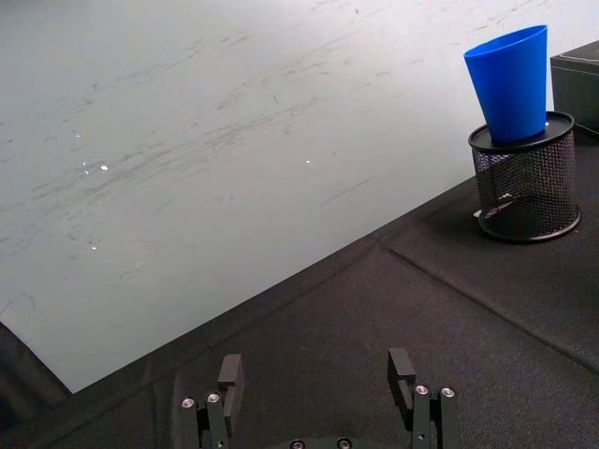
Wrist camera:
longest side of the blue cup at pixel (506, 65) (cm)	9.5
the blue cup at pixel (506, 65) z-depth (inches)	11.5
